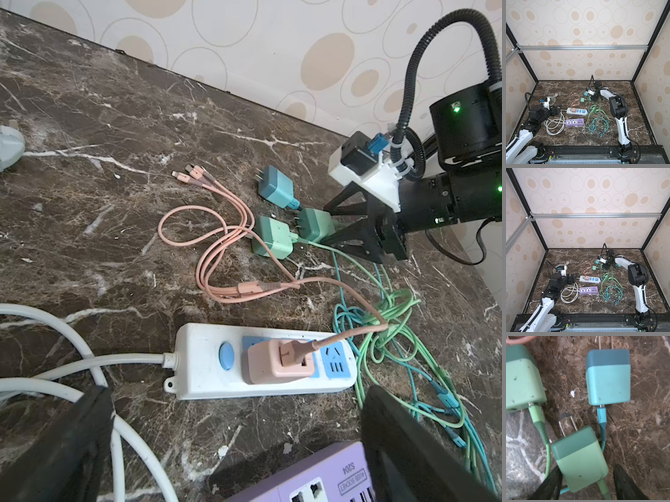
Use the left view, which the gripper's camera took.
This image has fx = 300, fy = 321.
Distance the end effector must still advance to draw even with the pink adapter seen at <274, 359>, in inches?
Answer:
3.8 in
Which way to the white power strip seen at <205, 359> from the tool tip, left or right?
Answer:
left
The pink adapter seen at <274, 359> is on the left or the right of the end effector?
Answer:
right
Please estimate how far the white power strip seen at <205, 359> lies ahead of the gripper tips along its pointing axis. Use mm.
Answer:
112 mm
